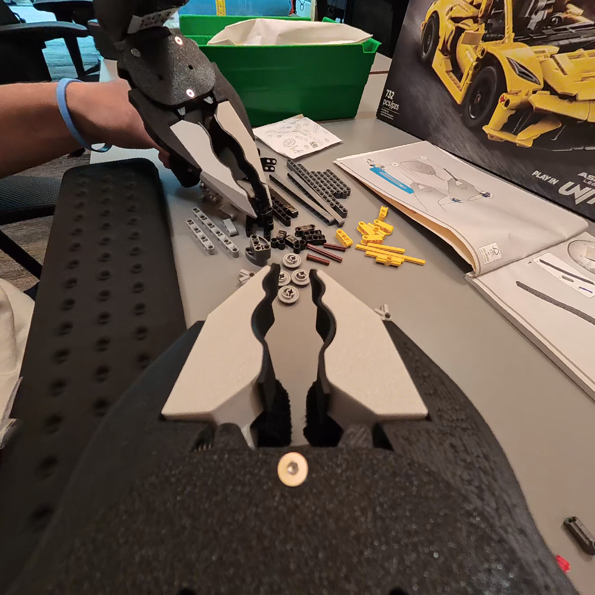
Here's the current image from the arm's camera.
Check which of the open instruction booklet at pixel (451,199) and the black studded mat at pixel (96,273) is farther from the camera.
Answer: the open instruction booklet
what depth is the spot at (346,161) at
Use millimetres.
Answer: 370 mm
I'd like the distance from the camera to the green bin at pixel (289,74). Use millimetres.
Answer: 377 mm
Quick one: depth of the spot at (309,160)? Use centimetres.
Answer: 37.0 cm
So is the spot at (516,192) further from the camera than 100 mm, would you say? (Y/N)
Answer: Y
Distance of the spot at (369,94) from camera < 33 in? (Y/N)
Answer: Y
